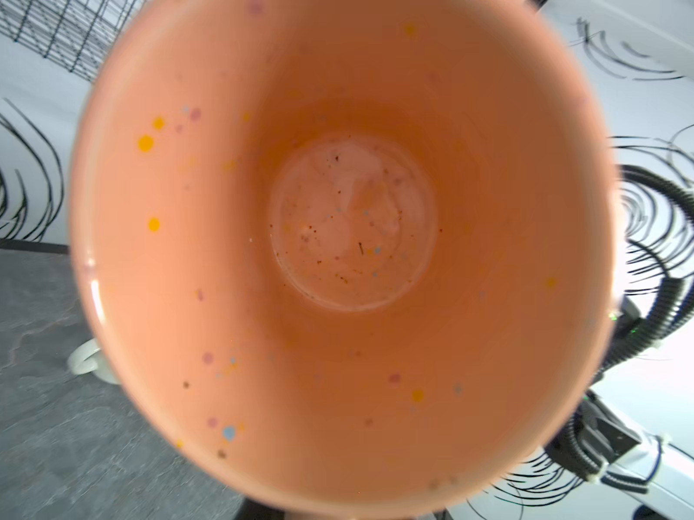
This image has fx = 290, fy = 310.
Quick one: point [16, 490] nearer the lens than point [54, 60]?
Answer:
Yep.
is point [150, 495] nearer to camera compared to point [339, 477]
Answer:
Nope.
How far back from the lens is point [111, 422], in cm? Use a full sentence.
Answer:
Looking through the camera, point [111, 422] is about 32.3 cm away.
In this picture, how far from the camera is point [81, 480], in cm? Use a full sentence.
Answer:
The distance from the camera to point [81, 480] is 27.3 cm.
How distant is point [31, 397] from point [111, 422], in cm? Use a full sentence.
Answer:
Point [111, 422] and point [31, 397] are 8.3 cm apart.
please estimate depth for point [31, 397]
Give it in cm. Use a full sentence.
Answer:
Measured from the camera, point [31, 397] is 28.3 cm away.
